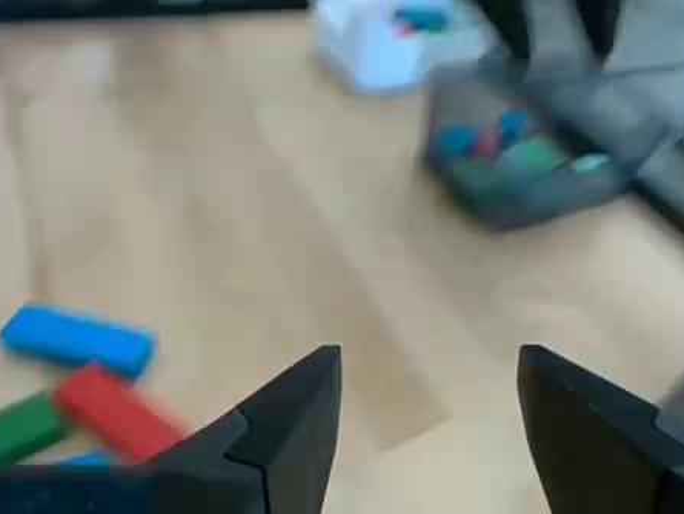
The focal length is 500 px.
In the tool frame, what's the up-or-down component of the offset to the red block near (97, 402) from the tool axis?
9.5 cm down in the tool frame.
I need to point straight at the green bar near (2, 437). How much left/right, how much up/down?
That's 19.3 cm left and 10.0 cm down.
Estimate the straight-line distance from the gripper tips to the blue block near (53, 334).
Roughly 25.6 cm.
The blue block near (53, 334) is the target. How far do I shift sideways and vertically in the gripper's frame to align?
It's 19.4 cm left and 7.2 cm down in the gripper's frame.
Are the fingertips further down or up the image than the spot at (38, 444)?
The fingertips are further up in the image.
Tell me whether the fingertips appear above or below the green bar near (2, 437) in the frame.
In the frame, the fingertips are above the green bar near (2, 437).
